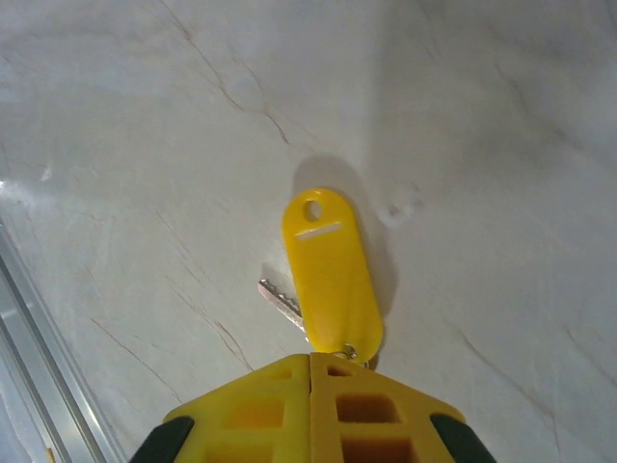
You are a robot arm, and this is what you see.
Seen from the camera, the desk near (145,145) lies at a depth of 14 centimeters.
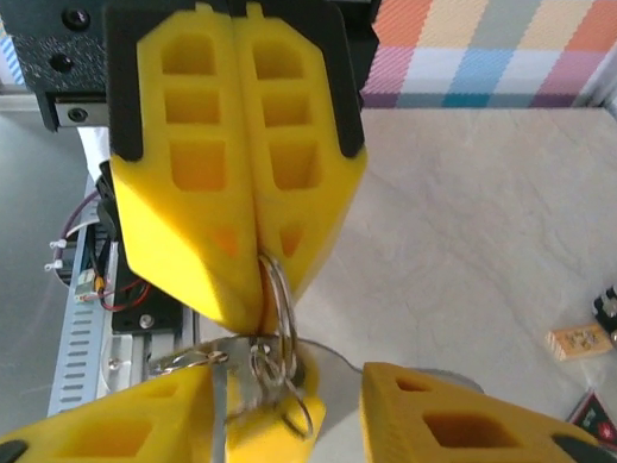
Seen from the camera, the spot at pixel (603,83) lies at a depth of 85 centimeters.
